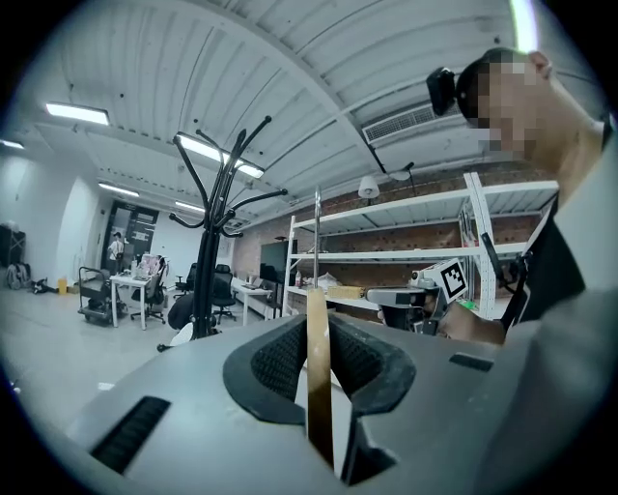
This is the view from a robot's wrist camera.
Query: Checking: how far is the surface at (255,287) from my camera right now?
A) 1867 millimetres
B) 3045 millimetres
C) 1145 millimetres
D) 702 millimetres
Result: B)
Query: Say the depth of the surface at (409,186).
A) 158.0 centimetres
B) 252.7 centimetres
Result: A)
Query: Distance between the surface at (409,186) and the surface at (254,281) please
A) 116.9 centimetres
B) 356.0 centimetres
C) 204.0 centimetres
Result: B)
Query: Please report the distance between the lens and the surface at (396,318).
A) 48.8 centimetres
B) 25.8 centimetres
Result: B)
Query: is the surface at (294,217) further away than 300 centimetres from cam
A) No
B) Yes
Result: A)
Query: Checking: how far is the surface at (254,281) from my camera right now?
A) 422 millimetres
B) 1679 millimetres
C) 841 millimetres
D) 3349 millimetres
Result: D)
